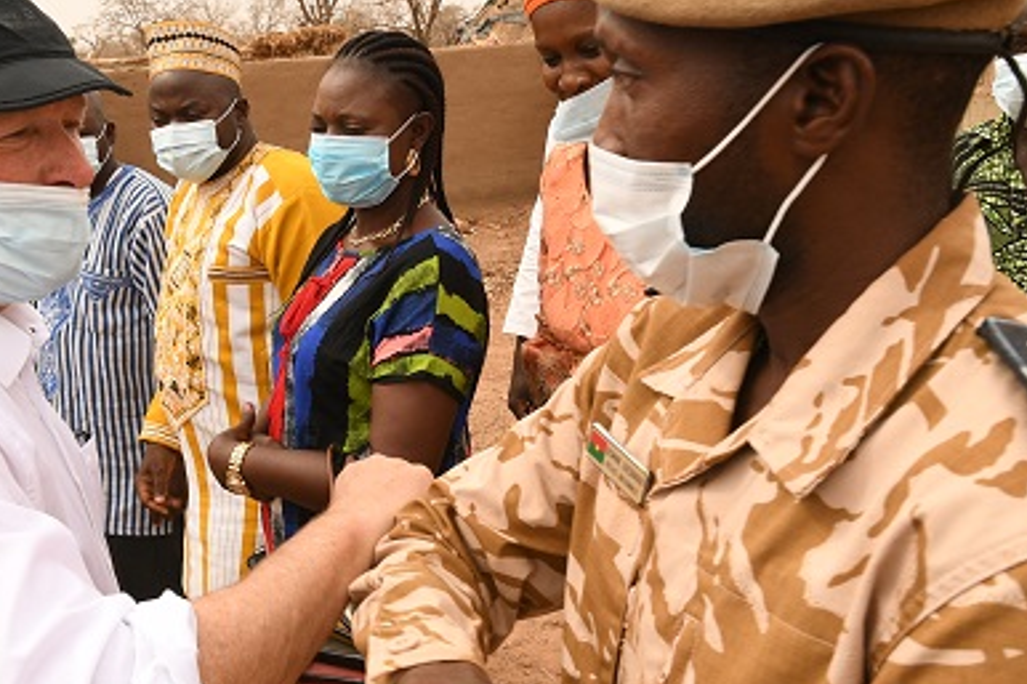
<question>Which has the larger depth value, the soldier's face mask located at [661, 222] or the yellow striped garment?</question>
<answer>the yellow striped garment</answer>
<question>How broad is the soldier's face mask located at [661, 222] in cm? Round it.</question>
<answer>roughly 20 centimeters</answer>
<question>Which is at less depth: the blue surgical mask located at [3, 238] or the camouflage jacket?</question>
<answer>the camouflage jacket</answer>
